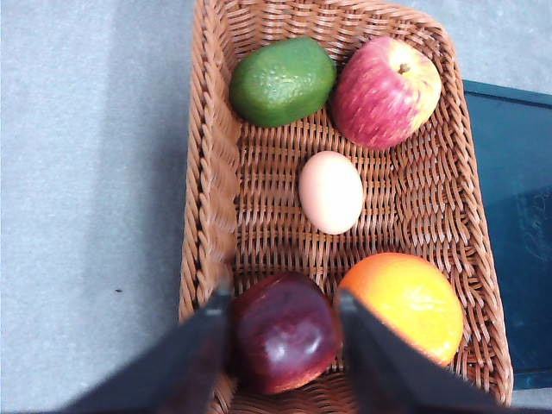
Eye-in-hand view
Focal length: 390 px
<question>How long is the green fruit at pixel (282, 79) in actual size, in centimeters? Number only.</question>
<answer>8.0</answer>
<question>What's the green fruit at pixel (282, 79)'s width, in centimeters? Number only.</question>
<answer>5.2</answer>
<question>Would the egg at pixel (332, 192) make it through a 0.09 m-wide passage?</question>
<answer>Yes</answer>
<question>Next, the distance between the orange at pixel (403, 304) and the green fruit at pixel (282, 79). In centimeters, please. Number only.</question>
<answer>15.7</answer>
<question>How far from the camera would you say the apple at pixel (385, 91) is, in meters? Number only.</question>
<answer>0.255</answer>
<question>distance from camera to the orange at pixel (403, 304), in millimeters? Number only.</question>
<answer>225</answer>
